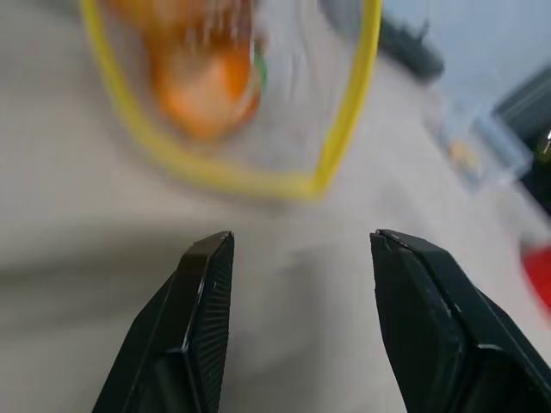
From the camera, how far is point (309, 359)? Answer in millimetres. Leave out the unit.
111
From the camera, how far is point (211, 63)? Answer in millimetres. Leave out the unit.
144
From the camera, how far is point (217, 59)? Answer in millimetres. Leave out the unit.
145
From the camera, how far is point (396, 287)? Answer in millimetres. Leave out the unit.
76
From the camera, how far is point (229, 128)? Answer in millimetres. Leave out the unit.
160
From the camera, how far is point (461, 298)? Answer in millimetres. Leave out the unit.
62
